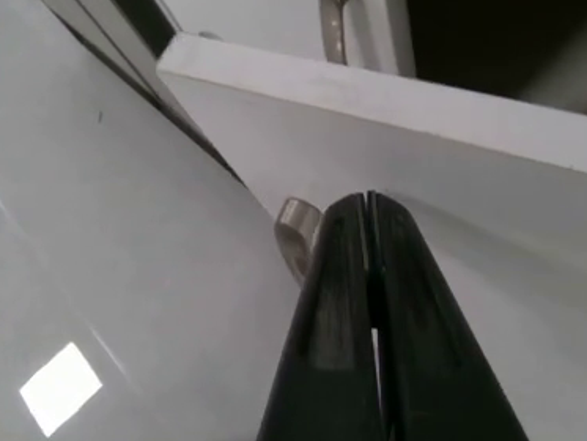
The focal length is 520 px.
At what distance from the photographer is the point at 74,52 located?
139.4cm

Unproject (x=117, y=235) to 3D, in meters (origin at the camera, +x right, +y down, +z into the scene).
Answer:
(-0.374, 0.033, 1.121)

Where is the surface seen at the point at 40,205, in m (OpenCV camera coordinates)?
(-0.572, -0.033, 1.202)

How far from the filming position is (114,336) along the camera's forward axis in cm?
102.1

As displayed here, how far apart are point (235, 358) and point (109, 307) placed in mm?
300

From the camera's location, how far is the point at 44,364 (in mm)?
1026

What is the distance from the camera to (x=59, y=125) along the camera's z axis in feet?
4.25

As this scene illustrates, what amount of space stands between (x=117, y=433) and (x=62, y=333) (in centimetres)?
24.2

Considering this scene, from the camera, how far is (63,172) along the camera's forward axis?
1.23 metres

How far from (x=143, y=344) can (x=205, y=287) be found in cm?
15.8

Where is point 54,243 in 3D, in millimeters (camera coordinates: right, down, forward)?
(-518, 50, 1148)

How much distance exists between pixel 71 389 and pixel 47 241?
34.0 centimetres

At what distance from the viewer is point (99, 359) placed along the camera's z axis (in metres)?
1.01

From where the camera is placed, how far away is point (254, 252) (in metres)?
1.01

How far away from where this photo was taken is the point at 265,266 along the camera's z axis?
987mm

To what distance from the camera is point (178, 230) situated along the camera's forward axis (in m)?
1.08

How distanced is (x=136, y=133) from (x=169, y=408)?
0.63m

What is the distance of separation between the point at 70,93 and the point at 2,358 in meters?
0.66
